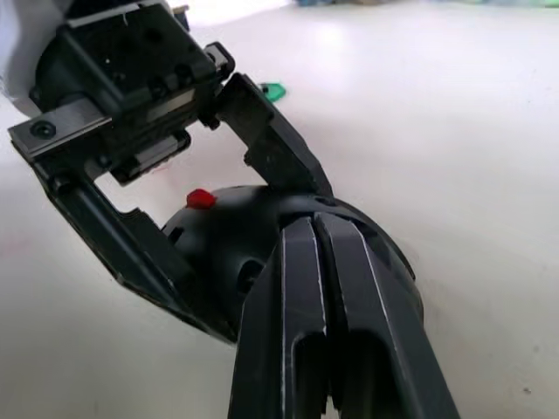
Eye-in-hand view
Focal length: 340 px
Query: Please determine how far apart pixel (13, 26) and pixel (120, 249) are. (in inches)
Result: about 2.8 in
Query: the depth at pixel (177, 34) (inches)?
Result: about 4.8 in
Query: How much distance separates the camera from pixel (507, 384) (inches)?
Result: about 4.1 in
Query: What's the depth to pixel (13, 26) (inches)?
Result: about 3.9 in
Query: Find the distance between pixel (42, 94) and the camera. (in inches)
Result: about 4.5 in
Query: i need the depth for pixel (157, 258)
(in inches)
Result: about 4.0 in
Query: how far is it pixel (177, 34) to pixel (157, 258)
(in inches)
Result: about 3.1 in
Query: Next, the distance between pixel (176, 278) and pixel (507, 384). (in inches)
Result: about 4.2 in
